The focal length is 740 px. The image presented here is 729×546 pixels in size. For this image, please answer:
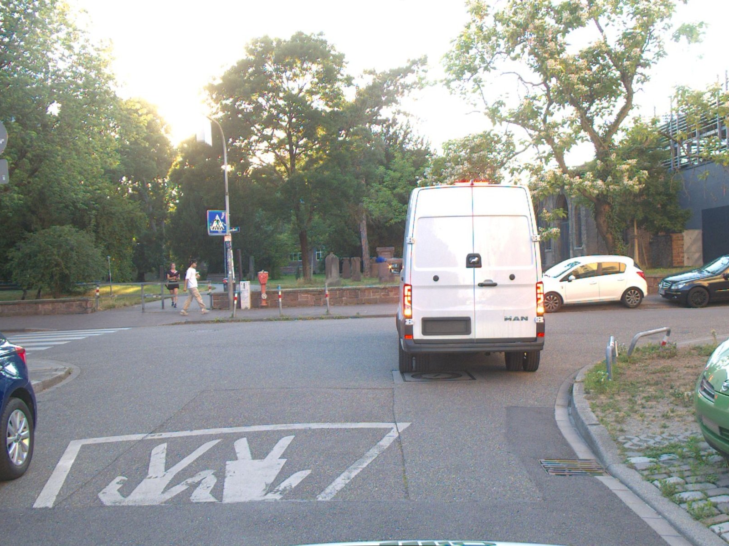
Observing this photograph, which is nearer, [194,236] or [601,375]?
[601,375]

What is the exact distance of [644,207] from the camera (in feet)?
115

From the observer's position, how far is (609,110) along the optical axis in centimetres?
2801

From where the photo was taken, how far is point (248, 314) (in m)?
24.4

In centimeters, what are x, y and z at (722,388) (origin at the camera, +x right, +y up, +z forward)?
(258, -79, 519)

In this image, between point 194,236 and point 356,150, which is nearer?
point 356,150

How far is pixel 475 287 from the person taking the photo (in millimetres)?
9608

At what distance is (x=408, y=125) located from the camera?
66590 millimetres

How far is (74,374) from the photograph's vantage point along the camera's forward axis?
12.1 m

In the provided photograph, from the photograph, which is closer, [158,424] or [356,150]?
[158,424]

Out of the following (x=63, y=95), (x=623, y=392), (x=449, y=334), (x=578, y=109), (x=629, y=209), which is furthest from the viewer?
(x=629, y=209)

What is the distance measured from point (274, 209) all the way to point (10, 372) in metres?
36.6

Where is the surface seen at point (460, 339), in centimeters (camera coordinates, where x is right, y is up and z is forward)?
(127, -84, 968)

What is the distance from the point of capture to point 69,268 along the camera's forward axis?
93.1 ft

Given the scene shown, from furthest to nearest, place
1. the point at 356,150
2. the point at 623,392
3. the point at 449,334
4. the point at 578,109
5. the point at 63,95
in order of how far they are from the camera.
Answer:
the point at 356,150
the point at 63,95
the point at 578,109
the point at 449,334
the point at 623,392

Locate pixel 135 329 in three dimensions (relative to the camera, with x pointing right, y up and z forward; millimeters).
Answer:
(-6670, -1572, 21782)

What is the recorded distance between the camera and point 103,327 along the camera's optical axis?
2339 centimetres

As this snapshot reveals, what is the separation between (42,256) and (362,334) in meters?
16.1

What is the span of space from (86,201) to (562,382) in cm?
2932

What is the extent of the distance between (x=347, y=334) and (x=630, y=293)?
10.1 metres

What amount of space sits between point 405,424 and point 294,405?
1516mm

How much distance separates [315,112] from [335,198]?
4.70m

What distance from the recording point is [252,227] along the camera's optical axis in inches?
2787
